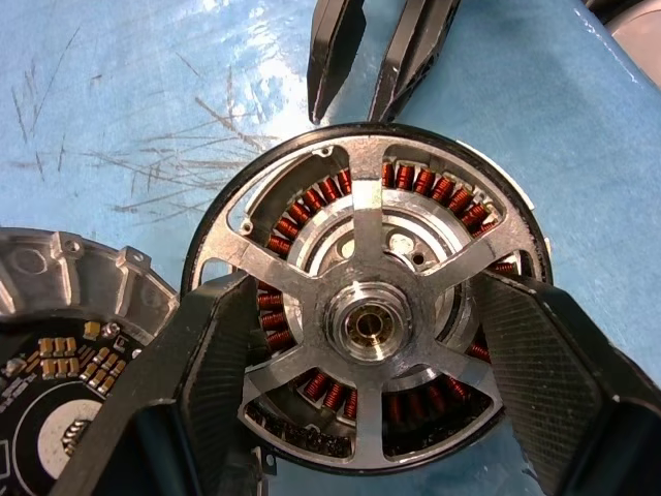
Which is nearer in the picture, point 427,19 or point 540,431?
point 540,431

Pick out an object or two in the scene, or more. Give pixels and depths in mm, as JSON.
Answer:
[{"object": "spoked rotor", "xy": [367, 321], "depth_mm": 95}]

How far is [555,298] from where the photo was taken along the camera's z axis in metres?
0.078

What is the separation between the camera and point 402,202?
10.8 centimetres

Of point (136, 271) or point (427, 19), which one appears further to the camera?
point (427, 19)

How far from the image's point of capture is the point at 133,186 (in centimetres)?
18.8

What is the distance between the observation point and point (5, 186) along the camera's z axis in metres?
0.204

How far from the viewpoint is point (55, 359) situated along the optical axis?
0.087m

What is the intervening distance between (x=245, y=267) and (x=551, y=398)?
0.070 m

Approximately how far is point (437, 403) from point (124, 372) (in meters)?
0.076

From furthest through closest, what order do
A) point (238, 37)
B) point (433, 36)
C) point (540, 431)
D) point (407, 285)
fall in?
point (238, 37)
point (433, 36)
point (407, 285)
point (540, 431)

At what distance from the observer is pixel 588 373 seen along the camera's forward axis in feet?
0.205

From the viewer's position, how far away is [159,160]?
0.191 metres

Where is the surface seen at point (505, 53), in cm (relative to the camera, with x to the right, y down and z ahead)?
(7.8, -8.9, 17.8)

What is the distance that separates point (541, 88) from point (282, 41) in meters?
0.125

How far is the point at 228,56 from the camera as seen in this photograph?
0.206m

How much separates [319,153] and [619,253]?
0.115 m

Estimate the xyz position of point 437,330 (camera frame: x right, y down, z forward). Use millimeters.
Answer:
(27, 20, 103)
